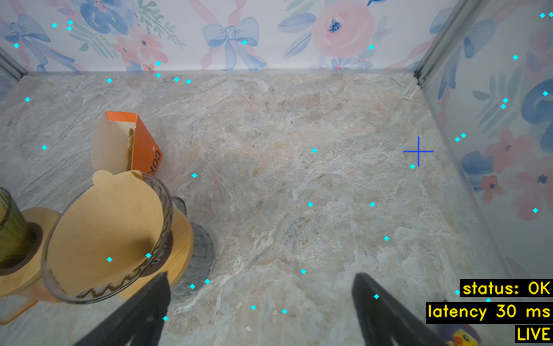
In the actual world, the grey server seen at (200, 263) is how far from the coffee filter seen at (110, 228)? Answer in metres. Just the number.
0.124

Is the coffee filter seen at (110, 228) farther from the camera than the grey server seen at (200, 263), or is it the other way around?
grey server

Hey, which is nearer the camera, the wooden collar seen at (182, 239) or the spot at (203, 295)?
wooden collar seen at (182, 239)

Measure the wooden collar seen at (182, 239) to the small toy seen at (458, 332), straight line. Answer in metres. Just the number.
0.356

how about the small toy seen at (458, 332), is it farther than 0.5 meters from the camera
No.

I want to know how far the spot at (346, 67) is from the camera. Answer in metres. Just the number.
0.542

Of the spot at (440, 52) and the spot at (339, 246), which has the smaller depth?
spot at (339, 246)

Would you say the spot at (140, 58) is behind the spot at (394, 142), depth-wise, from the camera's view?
Yes.

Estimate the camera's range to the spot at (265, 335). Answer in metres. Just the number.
0.272

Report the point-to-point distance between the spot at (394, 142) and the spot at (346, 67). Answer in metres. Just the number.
0.259

